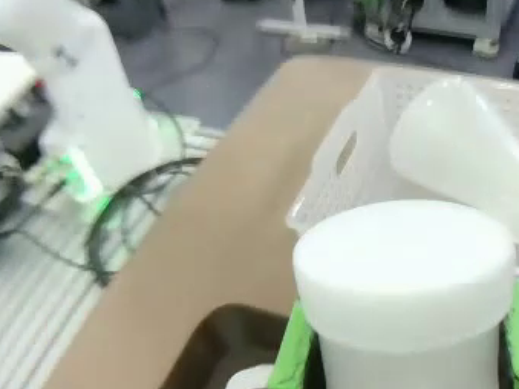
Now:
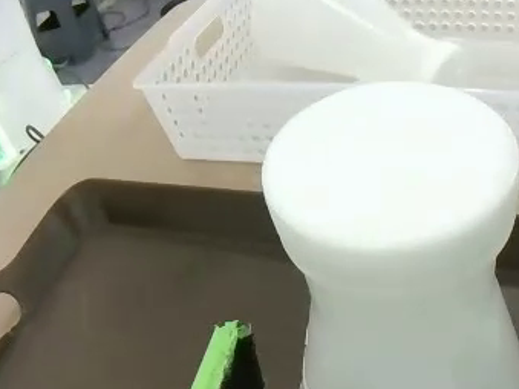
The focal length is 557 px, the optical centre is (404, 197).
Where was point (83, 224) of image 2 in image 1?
[227, 342]
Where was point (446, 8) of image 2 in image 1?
out of view
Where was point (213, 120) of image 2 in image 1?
hidden
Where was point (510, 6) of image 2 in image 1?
out of view
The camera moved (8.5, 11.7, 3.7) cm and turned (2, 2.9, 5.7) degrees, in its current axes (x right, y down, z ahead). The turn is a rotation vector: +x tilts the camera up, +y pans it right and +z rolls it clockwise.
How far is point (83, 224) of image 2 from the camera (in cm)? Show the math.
Same point in image 1: (227, 342)
Lens distortion: too large to triangulate
Depth by eye ≈ 34.6 cm
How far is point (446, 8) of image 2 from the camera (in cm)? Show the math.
Same point in image 1: out of view, so can't triangulate
Depth by eye ≈ 47.7 cm
